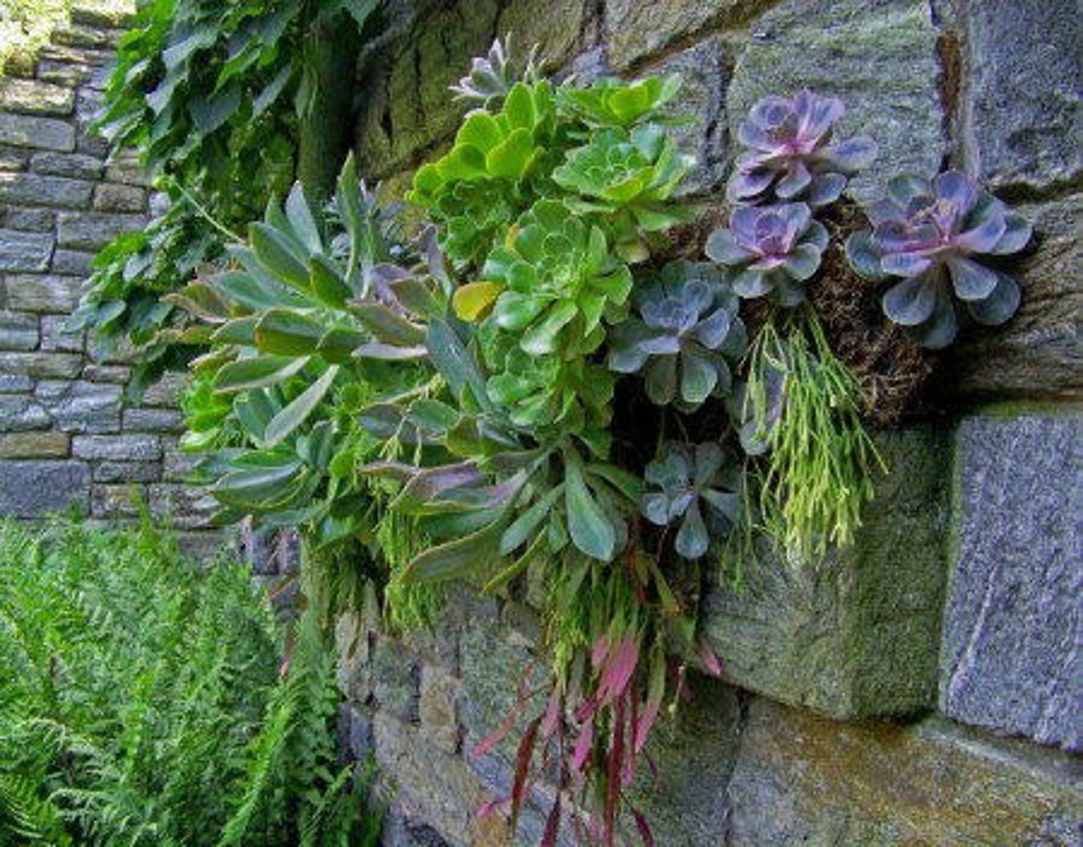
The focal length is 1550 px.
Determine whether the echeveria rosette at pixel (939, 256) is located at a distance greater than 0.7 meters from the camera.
Yes.

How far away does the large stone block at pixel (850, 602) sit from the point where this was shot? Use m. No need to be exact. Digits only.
1.4

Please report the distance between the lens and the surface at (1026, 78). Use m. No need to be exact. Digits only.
1.4

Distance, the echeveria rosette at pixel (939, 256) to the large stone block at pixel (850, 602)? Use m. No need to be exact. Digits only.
0.3

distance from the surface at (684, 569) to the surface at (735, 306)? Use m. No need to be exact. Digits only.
0.3

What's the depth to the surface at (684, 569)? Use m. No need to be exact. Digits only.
1.6

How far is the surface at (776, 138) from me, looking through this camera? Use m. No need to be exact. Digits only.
1.4

